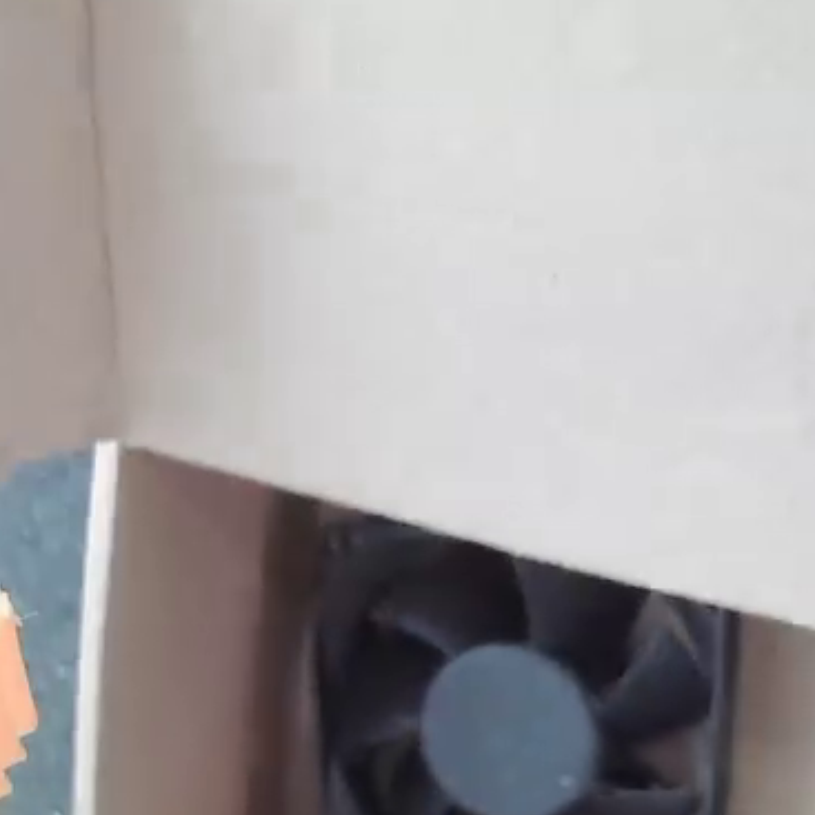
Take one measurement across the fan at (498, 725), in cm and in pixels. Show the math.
Physical span ≈ 9.6 cm
Edges: (321, 701), (726, 757)
Span in pixels = √((726 − 321)² + (757 − 701)²) = 409 px
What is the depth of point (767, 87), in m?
0.152
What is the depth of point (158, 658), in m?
0.251
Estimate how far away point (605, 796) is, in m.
0.269
